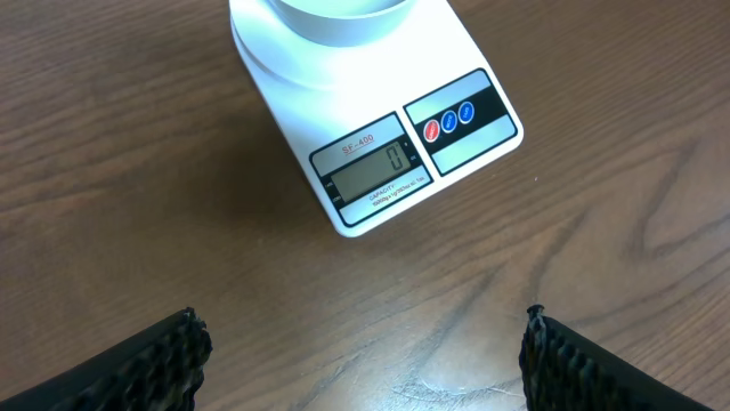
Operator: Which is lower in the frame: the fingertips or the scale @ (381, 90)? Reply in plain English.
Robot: The fingertips are lower in the frame.
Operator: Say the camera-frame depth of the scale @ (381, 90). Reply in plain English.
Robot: Its depth is about 25 cm.
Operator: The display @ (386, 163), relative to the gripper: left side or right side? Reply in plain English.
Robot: right
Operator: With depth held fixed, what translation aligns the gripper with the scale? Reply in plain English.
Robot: Move the gripper 1 cm to the right and 3 cm up.
